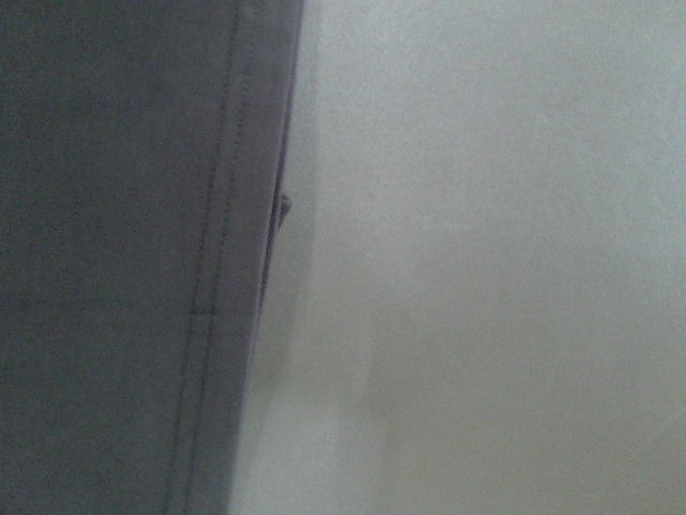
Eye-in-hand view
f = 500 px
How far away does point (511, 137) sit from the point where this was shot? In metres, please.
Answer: From the viewpoint of this photo, point (511, 137) is 0.197 m away.
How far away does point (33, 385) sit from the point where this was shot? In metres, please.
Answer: From the viewpoint of this photo, point (33, 385) is 0.156 m away.
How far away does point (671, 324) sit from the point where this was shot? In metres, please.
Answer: From the viewpoint of this photo, point (671, 324) is 0.216 m away.
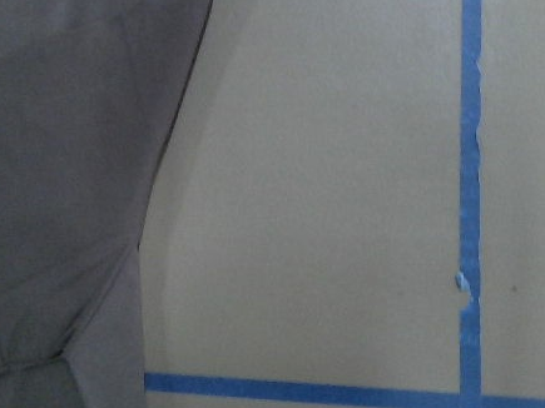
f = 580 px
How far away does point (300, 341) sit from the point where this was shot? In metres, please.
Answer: From the viewpoint of this photo, point (300, 341) is 0.301 m away.
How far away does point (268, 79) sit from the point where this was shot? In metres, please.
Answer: From the viewpoint of this photo, point (268, 79) is 0.315 m away.
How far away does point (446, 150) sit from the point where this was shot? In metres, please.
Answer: From the viewpoint of this photo, point (446, 150) is 0.300 m away.
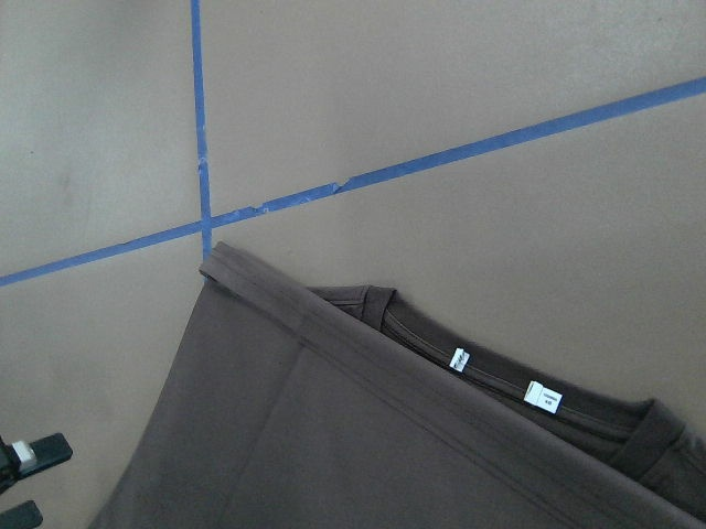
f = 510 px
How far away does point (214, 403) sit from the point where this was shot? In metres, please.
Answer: From the viewpoint of this photo, point (214, 403) is 0.403 m away.
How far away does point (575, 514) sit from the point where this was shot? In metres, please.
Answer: From the viewpoint of this photo, point (575, 514) is 0.292 m away.
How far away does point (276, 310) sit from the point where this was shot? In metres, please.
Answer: From the viewpoint of this photo, point (276, 310) is 0.393 m away.
